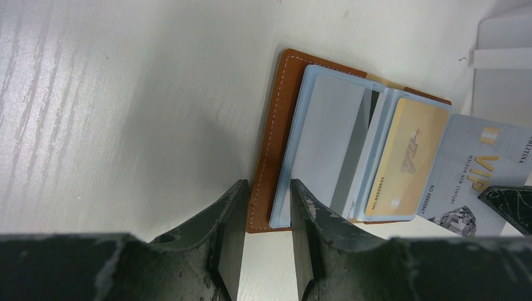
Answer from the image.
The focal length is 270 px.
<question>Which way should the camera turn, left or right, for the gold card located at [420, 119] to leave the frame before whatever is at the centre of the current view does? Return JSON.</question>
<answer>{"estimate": "left"}</answer>
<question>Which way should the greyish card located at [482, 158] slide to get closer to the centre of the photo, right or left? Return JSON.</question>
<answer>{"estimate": "left"}</answer>
